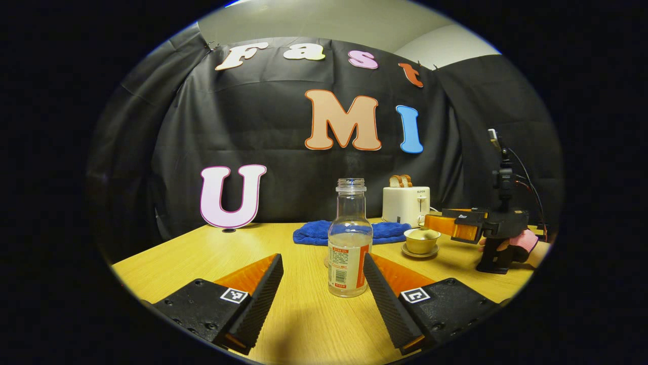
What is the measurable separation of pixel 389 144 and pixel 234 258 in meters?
0.779

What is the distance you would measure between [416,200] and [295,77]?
32.52 inches

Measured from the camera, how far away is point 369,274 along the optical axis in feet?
0.387

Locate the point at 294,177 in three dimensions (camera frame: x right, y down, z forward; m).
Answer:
(-0.112, -0.046, 0.657)

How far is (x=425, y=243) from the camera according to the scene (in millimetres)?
260

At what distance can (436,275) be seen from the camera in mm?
192

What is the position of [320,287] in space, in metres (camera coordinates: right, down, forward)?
(-0.003, 0.183, 0.218)

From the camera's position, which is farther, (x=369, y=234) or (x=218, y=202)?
(x=218, y=202)

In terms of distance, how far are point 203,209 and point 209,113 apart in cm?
54.3

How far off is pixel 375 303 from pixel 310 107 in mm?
769

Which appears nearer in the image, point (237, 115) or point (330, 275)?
point (330, 275)

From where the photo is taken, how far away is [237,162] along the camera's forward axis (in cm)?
62.2

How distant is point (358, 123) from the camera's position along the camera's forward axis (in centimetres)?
67.7

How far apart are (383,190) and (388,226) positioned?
0.264 metres

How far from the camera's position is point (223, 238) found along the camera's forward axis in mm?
427

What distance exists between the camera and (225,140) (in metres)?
0.612

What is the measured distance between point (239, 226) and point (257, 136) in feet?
1.408

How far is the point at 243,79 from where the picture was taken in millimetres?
605

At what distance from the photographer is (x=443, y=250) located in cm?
28.4

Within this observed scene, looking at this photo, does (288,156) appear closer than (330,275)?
No

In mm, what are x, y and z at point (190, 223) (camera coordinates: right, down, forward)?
(-658, 203, 596)
